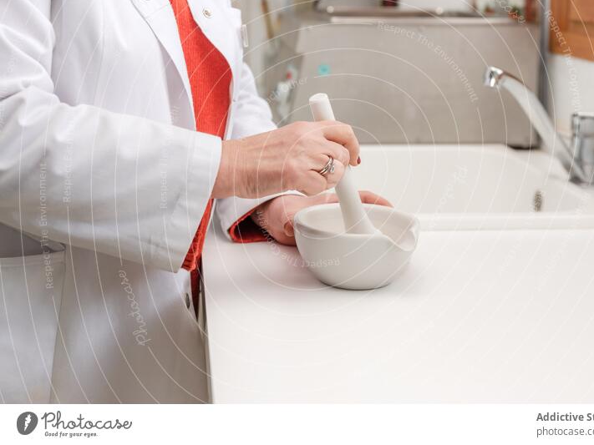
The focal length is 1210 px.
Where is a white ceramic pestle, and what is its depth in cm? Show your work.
Position in the image: (353, 234)
Edge pixels: (310, 98), (377, 287)
Apparent size = sqrt((377 - 310)^2 + (287 - 98)^2) = 201 px
Physical size ≈ 20.0 cm
Depth = focal length * physical size / apparent size = 1210 * 20.0 / 201 = 120.4 cm
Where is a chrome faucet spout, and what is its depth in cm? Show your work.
Position in the image: (536, 118)
Edge pixels: (491, 66), (588, 182)
Apparent size = sqrt((588 - 491)^2 + (182 - 66)^2) = 151 px
Physical size ≈ 19.8 cm
Depth = focal length * physical size / apparent size = 1210 * 19.8 / 151 = 158.7 cm
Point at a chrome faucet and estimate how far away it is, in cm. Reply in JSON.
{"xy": [548, 134], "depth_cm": 159.9}
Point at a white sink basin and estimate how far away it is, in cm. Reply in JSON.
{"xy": [486, 189], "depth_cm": 173.9}
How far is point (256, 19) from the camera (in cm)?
187.0
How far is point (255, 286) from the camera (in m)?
1.225
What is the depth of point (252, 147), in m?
1.164
